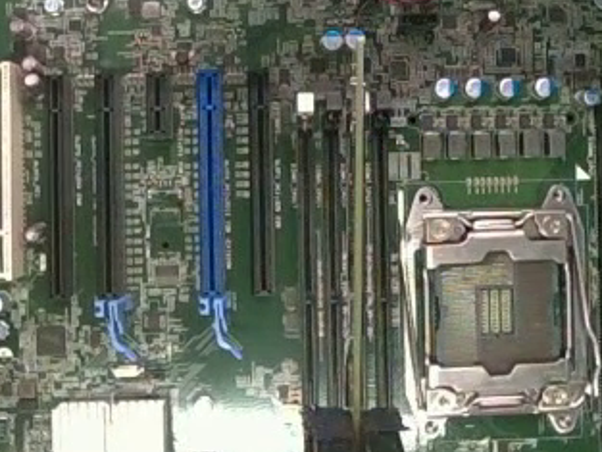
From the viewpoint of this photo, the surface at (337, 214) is 312mm away.
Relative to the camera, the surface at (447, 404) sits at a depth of 316mm.
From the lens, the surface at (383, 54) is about 309mm away.
